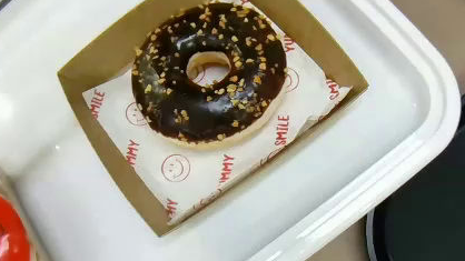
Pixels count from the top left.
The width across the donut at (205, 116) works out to 91 mm.
